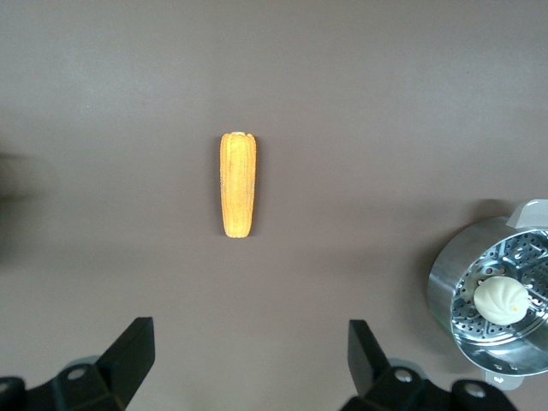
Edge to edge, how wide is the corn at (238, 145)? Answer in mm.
48 millimeters.

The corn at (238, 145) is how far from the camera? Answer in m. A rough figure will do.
0.46 meters.

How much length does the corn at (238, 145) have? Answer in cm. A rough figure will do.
15 centimeters.

